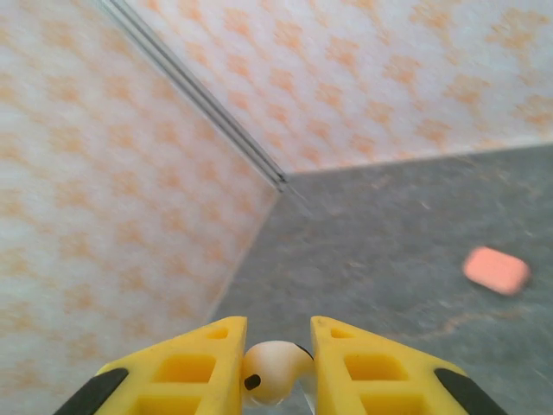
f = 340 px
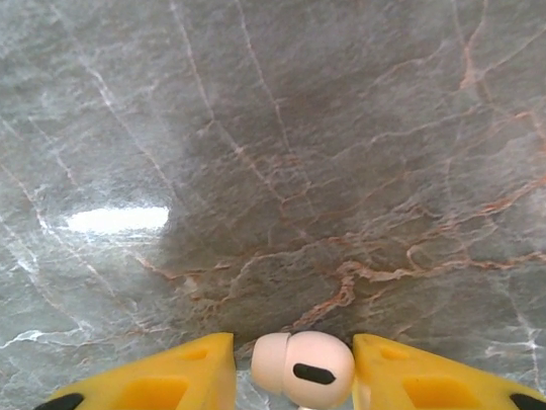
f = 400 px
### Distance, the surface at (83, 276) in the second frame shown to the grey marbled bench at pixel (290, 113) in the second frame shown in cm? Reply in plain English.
Around 5.7 cm.

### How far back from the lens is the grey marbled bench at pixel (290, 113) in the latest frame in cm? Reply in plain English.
Close to 6.7 cm.

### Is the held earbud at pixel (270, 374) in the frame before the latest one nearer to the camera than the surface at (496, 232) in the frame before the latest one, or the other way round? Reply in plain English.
It looks like the held earbud at pixel (270, 374) in the frame before the latest one is nearer.

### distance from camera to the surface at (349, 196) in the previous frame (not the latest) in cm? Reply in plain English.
Roughly 65.0 cm.

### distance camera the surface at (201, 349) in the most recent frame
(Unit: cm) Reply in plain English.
Maybe 8.1 cm.

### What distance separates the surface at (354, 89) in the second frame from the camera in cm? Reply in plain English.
Maybe 6.4 cm.

